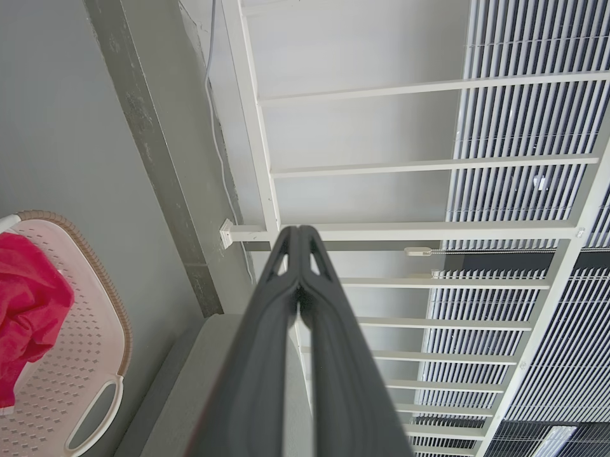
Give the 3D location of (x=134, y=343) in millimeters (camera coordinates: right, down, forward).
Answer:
(-376, 255, 666)

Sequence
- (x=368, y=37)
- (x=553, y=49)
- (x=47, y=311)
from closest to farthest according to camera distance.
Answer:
1. (x=47, y=311)
2. (x=553, y=49)
3. (x=368, y=37)

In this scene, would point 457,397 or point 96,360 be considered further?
point 457,397

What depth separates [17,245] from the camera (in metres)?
0.334

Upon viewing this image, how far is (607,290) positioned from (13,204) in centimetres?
155.9

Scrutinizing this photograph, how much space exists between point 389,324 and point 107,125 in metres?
1.015

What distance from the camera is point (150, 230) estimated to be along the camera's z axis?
2.392ft

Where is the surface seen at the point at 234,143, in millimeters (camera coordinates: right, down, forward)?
(-242, -291, 1041)

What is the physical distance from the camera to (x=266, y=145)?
805 mm

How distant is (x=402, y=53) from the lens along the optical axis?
85.6 centimetres

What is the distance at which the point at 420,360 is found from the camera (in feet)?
3.843

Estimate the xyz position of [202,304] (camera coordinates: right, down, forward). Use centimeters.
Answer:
(-31.8, 23.5, 95.4)

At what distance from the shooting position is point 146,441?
21.60 inches

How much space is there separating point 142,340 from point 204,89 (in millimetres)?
677

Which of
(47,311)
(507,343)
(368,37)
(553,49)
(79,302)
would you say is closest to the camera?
(47,311)

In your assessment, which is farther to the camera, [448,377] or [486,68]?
[448,377]

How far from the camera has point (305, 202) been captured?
1.138m

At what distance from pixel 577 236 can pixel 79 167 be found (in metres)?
1.152

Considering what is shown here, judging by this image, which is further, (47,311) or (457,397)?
(457,397)

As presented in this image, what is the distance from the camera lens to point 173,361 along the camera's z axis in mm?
700

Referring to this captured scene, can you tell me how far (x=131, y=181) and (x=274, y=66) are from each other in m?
0.536

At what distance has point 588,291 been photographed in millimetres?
1039

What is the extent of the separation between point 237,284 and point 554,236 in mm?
942
